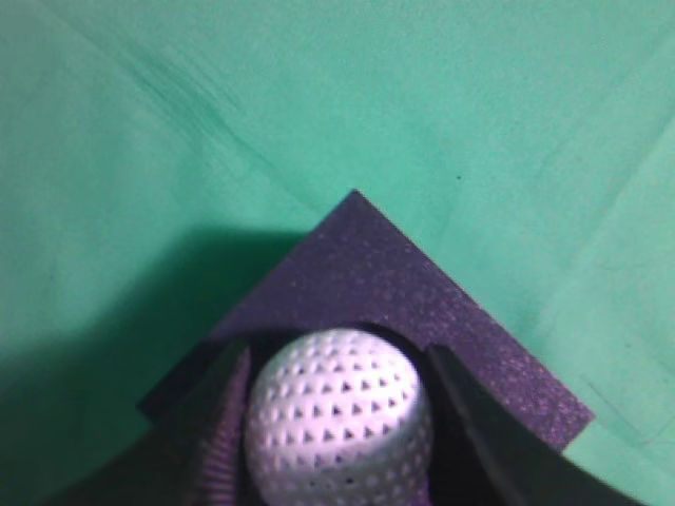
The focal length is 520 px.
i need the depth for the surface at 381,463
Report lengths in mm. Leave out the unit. 91
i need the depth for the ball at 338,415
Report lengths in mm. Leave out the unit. 94
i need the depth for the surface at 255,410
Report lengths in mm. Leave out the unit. 101
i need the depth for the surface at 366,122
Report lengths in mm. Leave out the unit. 240
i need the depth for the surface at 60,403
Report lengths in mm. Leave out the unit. 229
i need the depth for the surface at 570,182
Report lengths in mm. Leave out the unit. 229
